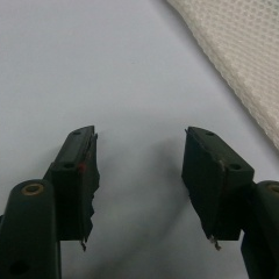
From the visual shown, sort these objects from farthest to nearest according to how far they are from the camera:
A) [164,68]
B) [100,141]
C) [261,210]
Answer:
[164,68], [100,141], [261,210]

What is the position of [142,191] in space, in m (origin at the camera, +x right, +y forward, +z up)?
(0.001, 0.112, -0.023)

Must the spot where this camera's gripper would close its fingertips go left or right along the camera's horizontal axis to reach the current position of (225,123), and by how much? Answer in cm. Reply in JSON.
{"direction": "right", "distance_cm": 4.2}

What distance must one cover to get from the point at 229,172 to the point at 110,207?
0.057m

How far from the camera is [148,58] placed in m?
0.147

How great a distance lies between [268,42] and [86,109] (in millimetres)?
113

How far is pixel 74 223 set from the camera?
71 millimetres

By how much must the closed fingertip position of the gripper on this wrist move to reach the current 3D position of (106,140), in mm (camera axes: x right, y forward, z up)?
(-16, 10, 2)

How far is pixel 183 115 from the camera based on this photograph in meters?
0.131

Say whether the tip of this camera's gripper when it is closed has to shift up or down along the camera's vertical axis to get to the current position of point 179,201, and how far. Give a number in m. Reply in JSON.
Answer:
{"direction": "down", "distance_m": 0.025}

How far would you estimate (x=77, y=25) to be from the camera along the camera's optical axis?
15.7 cm

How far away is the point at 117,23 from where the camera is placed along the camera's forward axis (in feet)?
0.523

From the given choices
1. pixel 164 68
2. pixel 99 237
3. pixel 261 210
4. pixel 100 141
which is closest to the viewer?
pixel 261 210

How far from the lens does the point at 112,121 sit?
0.416ft

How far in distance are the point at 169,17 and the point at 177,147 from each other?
0.091 m

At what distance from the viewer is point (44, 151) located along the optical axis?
0.384 feet

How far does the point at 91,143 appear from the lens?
0.286 ft

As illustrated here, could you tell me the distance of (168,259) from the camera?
0.100m

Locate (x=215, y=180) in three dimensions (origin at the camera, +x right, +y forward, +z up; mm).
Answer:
(21, 73, -12)

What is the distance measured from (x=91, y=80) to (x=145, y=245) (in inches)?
3.48

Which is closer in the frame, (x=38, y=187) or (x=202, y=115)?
(x=38, y=187)

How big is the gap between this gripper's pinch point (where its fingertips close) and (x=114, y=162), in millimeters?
15

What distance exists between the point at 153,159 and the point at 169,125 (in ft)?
0.066

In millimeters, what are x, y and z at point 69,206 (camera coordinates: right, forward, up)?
(-20, 70, -19)

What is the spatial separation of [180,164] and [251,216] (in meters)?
0.053

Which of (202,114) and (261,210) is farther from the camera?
(202,114)
